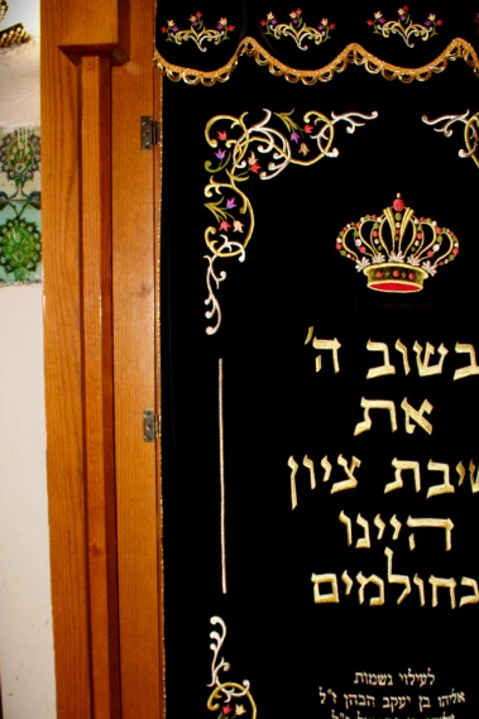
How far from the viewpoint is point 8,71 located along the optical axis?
61.2 inches

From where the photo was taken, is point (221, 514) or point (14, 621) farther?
point (14, 621)

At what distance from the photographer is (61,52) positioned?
50.6 inches

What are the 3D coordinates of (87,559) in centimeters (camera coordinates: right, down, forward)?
(-41, 55, 126)

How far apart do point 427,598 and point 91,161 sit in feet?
4.82

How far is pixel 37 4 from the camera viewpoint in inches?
60.7

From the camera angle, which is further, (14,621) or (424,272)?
(14,621)

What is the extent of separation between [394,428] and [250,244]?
2.06ft

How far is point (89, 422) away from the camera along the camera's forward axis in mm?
1259

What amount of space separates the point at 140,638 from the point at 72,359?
81 centimetres

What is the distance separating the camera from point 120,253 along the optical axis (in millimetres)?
1322

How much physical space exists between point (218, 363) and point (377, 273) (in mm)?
483

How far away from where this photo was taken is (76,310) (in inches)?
49.2

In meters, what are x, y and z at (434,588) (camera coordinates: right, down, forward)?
(0.53, 0.63, 1.22)

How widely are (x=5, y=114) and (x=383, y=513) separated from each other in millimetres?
1657

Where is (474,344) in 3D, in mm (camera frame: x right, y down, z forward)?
(629, -38, 1234)

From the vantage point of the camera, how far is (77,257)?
4.13ft

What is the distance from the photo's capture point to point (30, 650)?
5.03ft

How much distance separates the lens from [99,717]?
1224 mm

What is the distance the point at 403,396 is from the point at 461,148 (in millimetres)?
662

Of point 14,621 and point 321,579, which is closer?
point 321,579
